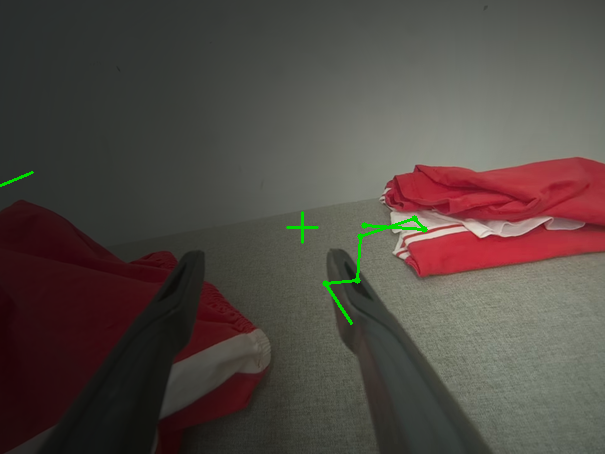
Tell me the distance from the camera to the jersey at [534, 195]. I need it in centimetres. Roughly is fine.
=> 25 centimeters
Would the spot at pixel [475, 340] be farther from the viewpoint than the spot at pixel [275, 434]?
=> yes
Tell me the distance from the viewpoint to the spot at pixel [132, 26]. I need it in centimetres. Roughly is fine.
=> 44 centimeters
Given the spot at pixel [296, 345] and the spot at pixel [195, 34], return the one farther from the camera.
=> the spot at pixel [195, 34]
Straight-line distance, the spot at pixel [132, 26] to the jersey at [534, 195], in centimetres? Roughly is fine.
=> 56 centimeters
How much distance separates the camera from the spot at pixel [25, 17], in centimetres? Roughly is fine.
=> 43 centimeters
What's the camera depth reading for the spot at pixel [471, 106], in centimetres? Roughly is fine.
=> 50 centimeters
